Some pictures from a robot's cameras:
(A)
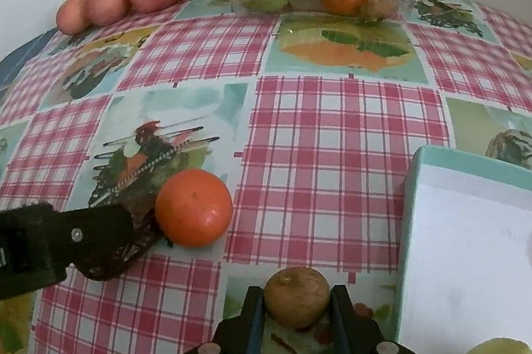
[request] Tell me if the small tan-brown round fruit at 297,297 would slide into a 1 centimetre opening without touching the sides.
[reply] No.
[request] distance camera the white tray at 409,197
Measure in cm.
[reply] 11.9
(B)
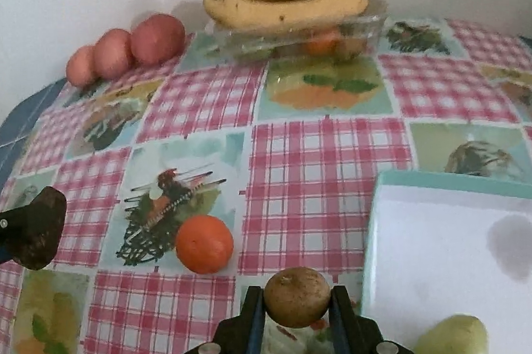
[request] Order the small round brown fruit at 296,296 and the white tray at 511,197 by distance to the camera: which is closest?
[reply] small round brown fruit
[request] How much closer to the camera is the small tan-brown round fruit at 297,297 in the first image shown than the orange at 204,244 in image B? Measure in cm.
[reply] 6.2
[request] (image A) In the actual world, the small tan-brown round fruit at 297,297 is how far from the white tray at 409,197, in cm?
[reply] 6.4
